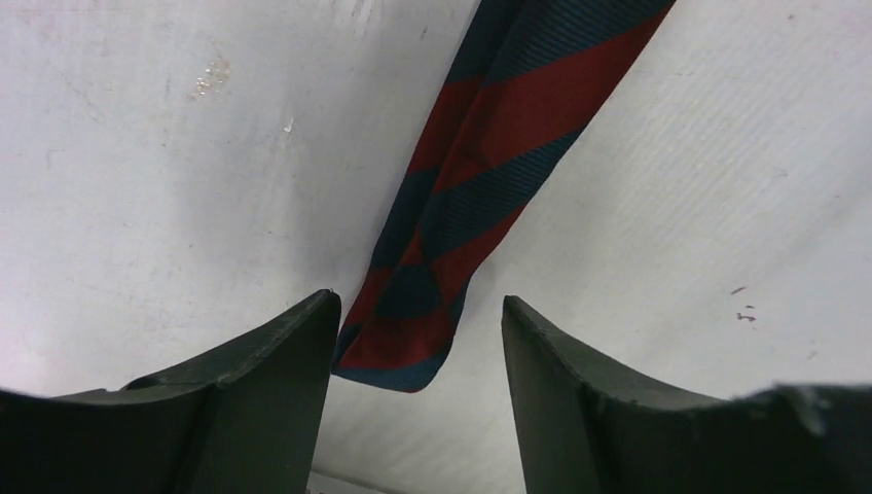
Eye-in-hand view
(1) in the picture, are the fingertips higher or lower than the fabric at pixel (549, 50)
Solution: The fingertips are lower in the picture.
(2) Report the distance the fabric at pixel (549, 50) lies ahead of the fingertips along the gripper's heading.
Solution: Roughly 33mm ahead of the tips.
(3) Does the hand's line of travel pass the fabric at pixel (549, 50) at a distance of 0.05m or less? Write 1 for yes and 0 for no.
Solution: 0
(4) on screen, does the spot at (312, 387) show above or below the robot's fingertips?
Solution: The spot at (312, 387) appears below the robot's fingertips in the shot.
